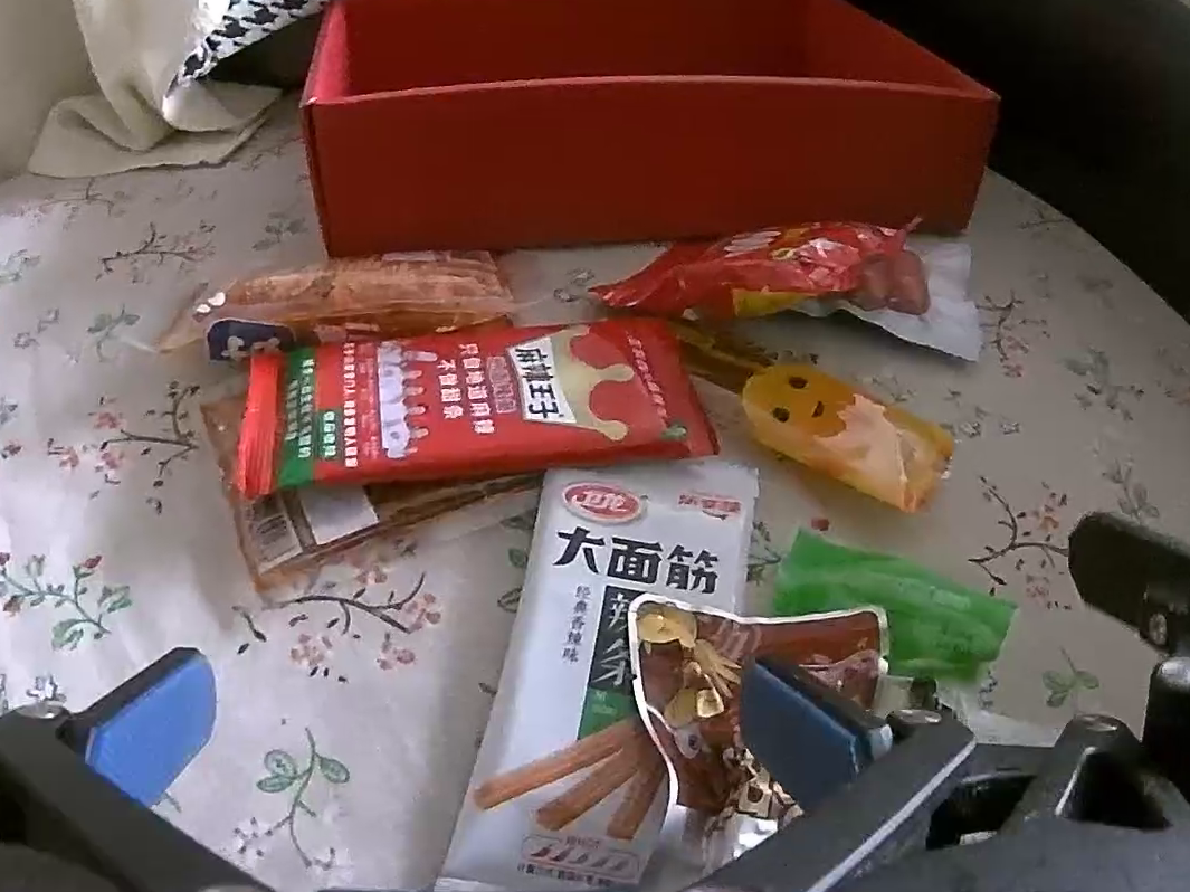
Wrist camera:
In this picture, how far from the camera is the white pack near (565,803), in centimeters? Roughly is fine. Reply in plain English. From the lens, the white pack near (565,803) is about 17 cm away.
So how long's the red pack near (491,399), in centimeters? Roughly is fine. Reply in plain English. The longest side of the red pack near (491,399) is approximately 13 cm.
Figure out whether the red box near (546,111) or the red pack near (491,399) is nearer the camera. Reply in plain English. Out of the red pack near (491,399) and the red box near (546,111), closest to the camera is the red pack.
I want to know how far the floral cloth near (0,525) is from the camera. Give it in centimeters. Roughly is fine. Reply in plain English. From the lens, the floral cloth near (0,525) is about 24 cm away.
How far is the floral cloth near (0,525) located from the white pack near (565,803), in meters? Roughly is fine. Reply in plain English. The distance of the floral cloth near (0,525) from the white pack near (565,803) is about 0.19 m.
